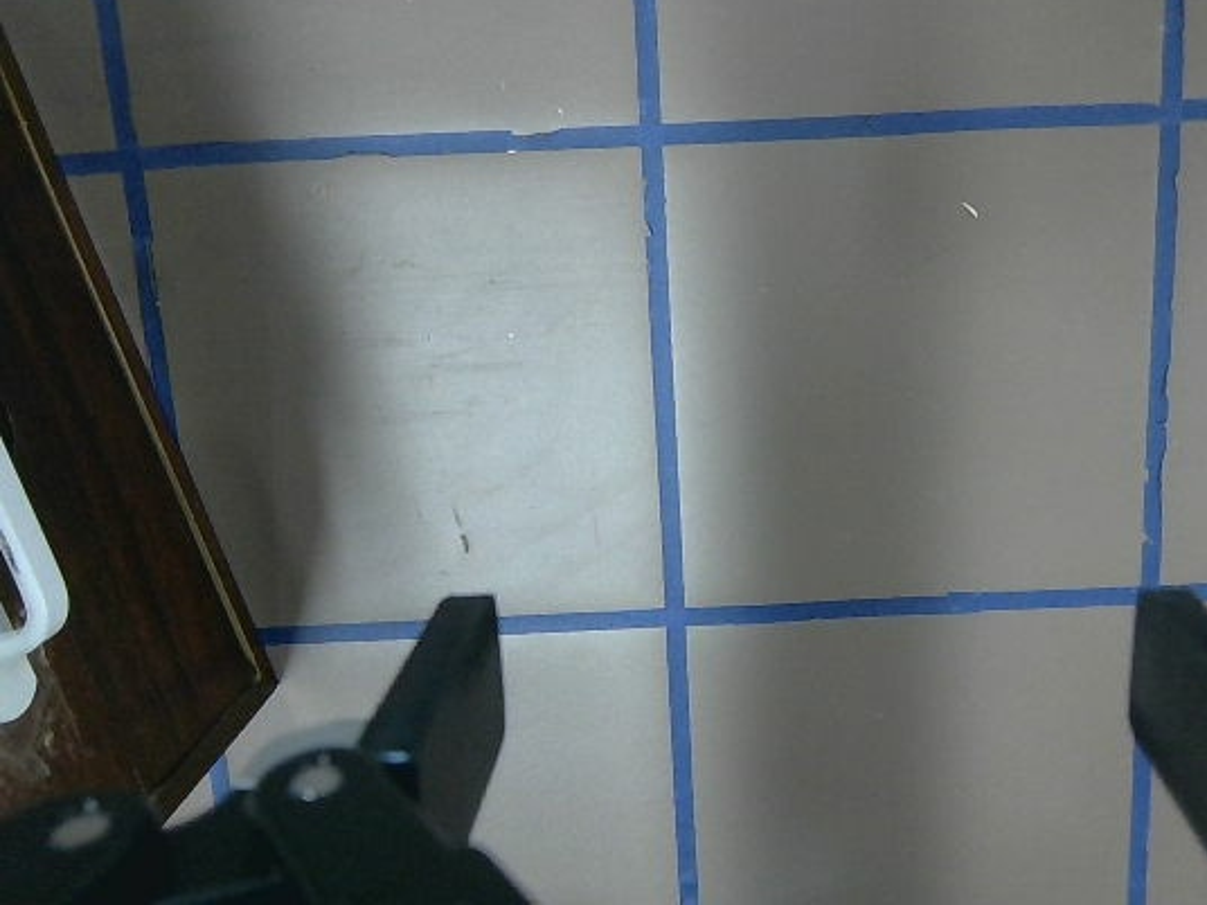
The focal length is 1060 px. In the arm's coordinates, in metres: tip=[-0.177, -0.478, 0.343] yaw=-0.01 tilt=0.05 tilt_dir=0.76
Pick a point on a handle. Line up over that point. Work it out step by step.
Handle: pixel (28, 554)
Where the gripper would land: (755, 317)
Gap right in the image ~ -0.242 m
Gap up in the image ~ -0.050 m
Image right, in the arm's axes = (cos(yaw), sin(yaw)) = (cos(-0.01), sin(-0.01)) = (1.000, -0.010)
Image up, in the arm's axes = (-sin(yaw), cos(yaw)) = (0.010, 1.000)
Move = gap right * image right + gap up * image up = -0.242 * (1.000, -0.010) + (-0.050) * (0.010, 1.000) = (-0.242, -0.048) m
Target = tip + move = (-0.177, -0.478) + (-0.242, -0.048) = (-0.419, -0.526) m
Distance to move = sqrt((-0.242)**2 + (-0.048)**2) = 0.247 m
Lined up already (within 0.02 m)? 0.247 >= 0.02, so no
